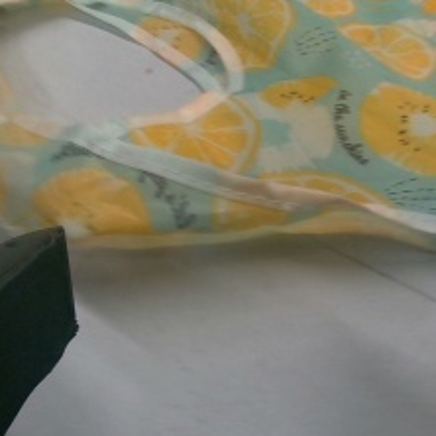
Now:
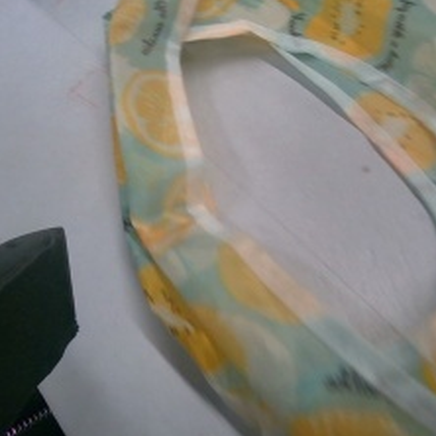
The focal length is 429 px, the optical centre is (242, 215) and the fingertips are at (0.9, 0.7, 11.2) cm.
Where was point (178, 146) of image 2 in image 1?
out of view
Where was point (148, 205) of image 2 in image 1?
out of view
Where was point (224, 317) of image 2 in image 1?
out of view
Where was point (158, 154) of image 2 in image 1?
out of view
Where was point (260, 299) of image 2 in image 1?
[21, 139]
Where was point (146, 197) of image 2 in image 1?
out of view
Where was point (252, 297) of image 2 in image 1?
[16, 140]
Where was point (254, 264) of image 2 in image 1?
[24, 124]
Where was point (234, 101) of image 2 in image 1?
[42, 50]
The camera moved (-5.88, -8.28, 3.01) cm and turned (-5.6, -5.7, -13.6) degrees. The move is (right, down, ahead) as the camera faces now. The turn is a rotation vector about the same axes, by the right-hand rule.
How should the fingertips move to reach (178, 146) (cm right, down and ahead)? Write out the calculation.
Match in image 1: out of view, so can't triangulate
Estimated depth ≈ 16.5 cm
Right of the camera = (x - centre x) · depth / focal length = (178 - 242) · 16.5 / 429 = -2.5 cm
Down from the camera = (y - centre y) · depth / focal length = (146 - 215) · 16.5 / 429 = -2.7 cm
From the fingertips = (right, down, depth) - fingertips = (-2.5, -2.7, 16.5) - (0.9, 0.7, 11.2) = (-3.4, -3.4, 5.3) cm
Between the fingers? no
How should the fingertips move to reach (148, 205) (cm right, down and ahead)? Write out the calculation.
Match in image 1: out of view, so can't triangulate
Estimated depth ≈ 15.7 cm
Right of the camera = (x - centre x) · depth / focal length = (148 - 242) · 15.7 / 429 = -3.4 cm
Down from the camera = (y - centre y) · depth / focal length = (205 - 215) · 15.7 / 429 = -0.4 cm
From the fingertips = (right, down, depth) - fingertips = (-3.4, -0.4, 15.7) - (0.9, 0.7, 11.2) = (-4.3, -1.1, 4.5) cm
Between the fingers? no
